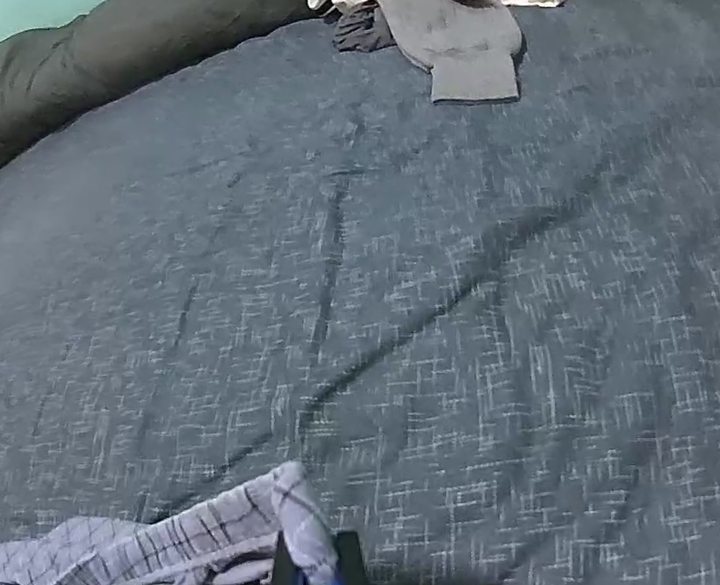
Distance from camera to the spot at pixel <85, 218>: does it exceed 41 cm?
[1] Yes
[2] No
[1] Yes
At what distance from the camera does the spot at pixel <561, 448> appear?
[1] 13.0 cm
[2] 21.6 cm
[2] 21.6 cm
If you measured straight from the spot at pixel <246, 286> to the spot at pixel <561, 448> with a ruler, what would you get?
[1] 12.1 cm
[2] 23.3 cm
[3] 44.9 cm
[2] 23.3 cm
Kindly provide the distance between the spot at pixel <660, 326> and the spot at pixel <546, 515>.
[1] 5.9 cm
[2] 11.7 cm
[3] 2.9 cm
[2] 11.7 cm
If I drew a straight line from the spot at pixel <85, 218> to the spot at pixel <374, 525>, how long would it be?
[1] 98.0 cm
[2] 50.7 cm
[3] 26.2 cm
[2] 50.7 cm
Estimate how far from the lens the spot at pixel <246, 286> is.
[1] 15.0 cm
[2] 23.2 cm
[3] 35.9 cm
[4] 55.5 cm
[3] 35.9 cm
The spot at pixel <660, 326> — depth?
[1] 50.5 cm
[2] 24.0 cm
[2] 24.0 cm
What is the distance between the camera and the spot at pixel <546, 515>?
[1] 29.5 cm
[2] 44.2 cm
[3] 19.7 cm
[3] 19.7 cm
